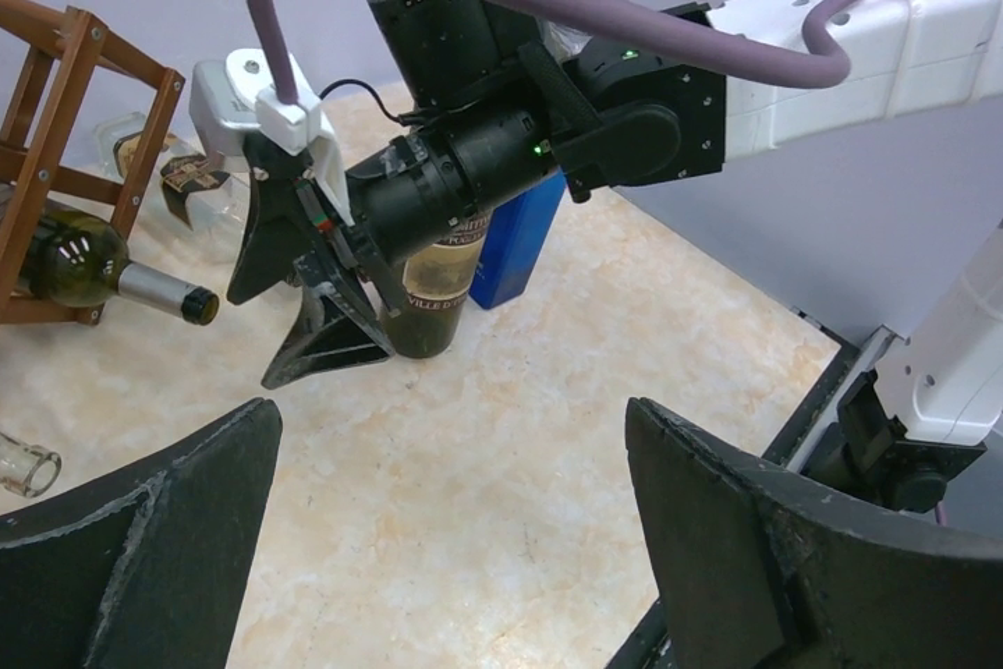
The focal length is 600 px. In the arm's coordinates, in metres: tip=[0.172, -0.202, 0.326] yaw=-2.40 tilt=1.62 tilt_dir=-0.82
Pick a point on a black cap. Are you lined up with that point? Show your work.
Black cap: at (199, 305)
Where the gripper would land, going straight down: below the picture
Gap right in the picture ≈ -0.150 m
Gap up in the picture ≈ 0.233 m
Picture right, in the arm's axes = (cos(yaw), sin(yaw)) = (cos(-2.40), sin(-2.40)) = (-0.737, -0.675)
Picture up, in the arm's axes = (-sin(yaw), cos(yaw)) = (0.675, -0.737)
Move = gap right × picture right + gap up × picture up = -0.150 × (-0.737, -0.675) + 0.233 × (0.675, -0.737) = (0.268, -0.070) m
New position = tip + move = (0.172, -0.202) + (0.268, -0.070) = (0.440, -0.272) m
Distance to move = √(0.268² + (-0.070)²) = 0.277 m
Lined up (within 0.02 m)? 0.277 ≥ 0.02, so no
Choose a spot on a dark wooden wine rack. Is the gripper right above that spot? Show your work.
Dark wooden wine rack: at (68, 38)
Where the gripper would land, going straight down: below the picture
Gap right in the picture ≈ -0.246 m
Gap up in the picture ≈ 0.328 m
Picture right, in the arm's axes = (cos(yaw), sin(yaw)) = (cos(-2.40), sin(-2.40)) = (-0.737, -0.675)
Picture up, in the arm's axes = (-sin(yaw), cos(yaw)) = (0.675, -0.737)
Move = gap right × picture right + gap up × picture up = -0.246 × (-0.737, -0.675) + 0.328 × (0.675, -0.737) = (0.403, -0.076) m
New position = tip + move = (0.172, -0.202) + (0.403, -0.076) = (0.575, -0.278) m
Distance to move = √(0.403² + (-0.076)²) = 0.410 m
Lined up (within 0.02 m)? 0.410 ≥ 0.02, so no
